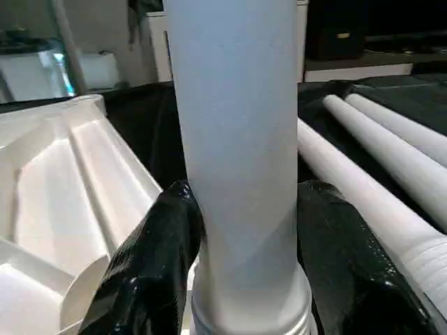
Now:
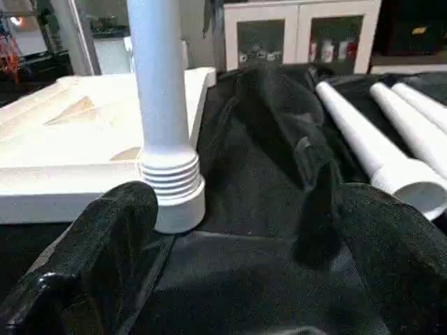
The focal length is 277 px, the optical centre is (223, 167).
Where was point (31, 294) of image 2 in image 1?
on the gripper
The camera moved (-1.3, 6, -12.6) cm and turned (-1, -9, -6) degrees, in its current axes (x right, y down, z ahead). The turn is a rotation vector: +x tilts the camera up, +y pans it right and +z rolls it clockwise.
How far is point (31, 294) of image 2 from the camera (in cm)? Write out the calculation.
In image 1: it moves with the camera, so can't triangulate
Estimated depth ≈ 5.2 cm
